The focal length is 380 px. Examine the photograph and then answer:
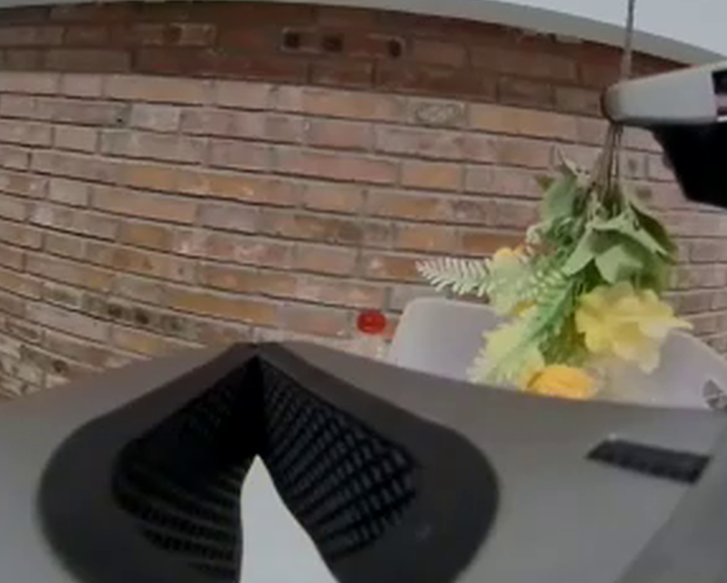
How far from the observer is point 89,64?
1.700 ft

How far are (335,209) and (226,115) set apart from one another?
263mm

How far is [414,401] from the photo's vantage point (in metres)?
0.09

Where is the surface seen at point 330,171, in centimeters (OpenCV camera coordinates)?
(-5.2, -20.9, 65.7)

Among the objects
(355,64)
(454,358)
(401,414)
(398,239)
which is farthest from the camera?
(398,239)

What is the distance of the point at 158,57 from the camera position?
53.9 centimetres

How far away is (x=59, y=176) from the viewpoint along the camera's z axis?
583mm

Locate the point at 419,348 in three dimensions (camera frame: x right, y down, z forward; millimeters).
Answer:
(72, 74, 531)

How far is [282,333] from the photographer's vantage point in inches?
29.15

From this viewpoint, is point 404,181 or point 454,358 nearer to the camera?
point 454,358

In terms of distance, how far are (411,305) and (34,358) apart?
837 millimetres

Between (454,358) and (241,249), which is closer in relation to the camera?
(454,358)

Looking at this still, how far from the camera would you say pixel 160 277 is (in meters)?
0.68

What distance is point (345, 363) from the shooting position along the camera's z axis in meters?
0.11

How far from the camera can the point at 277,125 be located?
2.026 ft

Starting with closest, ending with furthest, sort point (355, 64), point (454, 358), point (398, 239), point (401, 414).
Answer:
1. point (401, 414)
2. point (454, 358)
3. point (355, 64)
4. point (398, 239)

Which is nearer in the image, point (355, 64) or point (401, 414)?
point (401, 414)

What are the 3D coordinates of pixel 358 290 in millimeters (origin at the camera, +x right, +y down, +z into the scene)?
(-9, -2, 732)

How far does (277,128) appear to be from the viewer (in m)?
0.62

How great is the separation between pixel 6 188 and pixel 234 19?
2.085 ft

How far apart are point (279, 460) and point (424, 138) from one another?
0.65m

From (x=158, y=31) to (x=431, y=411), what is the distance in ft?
2.51

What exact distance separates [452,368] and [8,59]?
40.73 inches
